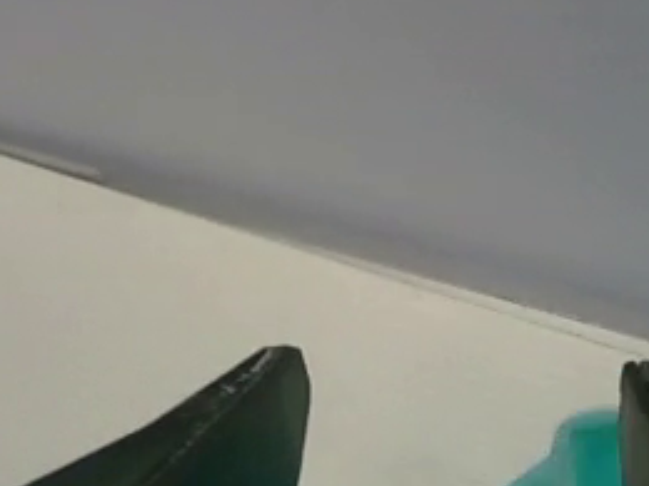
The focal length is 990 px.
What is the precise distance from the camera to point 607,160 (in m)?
0.285

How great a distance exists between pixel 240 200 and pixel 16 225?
0.325 feet

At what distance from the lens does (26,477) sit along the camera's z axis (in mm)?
372

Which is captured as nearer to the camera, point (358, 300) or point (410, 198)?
point (410, 198)

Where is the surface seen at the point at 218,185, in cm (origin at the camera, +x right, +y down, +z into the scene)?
(-4.1, -2.3, 41.1)

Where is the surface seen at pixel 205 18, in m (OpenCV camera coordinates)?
(-0.036, -0.070, 0.320)

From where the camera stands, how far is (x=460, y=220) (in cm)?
35.0

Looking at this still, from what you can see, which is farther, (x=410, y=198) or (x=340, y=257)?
(x=340, y=257)

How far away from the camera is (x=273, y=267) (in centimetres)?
40.2

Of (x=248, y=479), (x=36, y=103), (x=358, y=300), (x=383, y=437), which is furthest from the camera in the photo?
(x=36, y=103)

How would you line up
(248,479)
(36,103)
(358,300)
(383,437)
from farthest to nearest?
1. (36,103)
2. (358,300)
3. (383,437)
4. (248,479)

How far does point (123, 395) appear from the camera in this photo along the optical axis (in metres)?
0.383

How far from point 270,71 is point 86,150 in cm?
14.2

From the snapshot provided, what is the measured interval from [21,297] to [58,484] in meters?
0.334

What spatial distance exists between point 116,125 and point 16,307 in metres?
0.083

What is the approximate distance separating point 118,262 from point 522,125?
7.69 inches

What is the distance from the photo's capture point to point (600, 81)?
25.9 cm

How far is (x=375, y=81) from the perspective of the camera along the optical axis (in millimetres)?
306

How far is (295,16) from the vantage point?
0.297m

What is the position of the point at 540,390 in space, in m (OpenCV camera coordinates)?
(0.078, 0.053, 0.348)

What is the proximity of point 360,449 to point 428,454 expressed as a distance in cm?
2.4

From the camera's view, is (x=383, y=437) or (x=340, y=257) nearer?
(x=383, y=437)

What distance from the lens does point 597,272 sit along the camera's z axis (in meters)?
0.336
